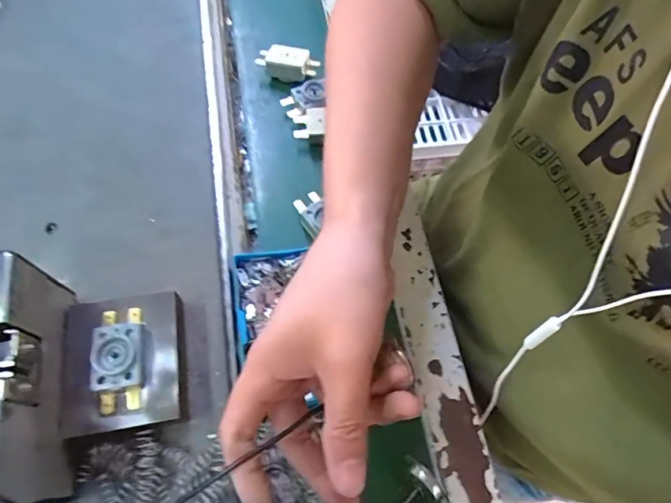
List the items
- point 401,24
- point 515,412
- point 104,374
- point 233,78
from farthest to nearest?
point 233,78
point 515,412
point 401,24
point 104,374

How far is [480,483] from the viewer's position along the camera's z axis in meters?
0.306

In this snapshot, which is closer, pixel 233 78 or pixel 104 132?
pixel 104 132

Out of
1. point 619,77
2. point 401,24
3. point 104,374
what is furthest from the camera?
point 401,24

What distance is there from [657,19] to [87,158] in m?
0.375

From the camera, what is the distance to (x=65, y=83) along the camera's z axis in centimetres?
38.2

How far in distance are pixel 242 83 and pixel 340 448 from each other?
1.171 ft

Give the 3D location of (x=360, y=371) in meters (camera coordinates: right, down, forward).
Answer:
(0.011, 0.054, 0.201)

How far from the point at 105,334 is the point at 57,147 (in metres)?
0.182

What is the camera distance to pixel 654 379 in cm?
23.8

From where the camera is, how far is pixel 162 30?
1.324ft

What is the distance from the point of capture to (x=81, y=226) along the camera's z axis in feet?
1.088

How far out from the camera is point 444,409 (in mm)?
323

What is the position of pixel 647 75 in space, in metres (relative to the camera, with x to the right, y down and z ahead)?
(0.145, -0.082, 0.210)

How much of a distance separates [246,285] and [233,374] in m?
0.066

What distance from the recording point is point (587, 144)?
0.830 feet

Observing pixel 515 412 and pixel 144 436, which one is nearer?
pixel 144 436

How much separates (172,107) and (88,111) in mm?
69

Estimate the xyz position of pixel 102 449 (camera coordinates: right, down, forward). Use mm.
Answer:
(-134, 114, 257)

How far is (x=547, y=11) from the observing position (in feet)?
0.895

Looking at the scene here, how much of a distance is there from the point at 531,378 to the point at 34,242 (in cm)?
36.9

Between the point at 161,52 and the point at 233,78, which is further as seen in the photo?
the point at 233,78

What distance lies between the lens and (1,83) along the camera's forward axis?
14.80 inches
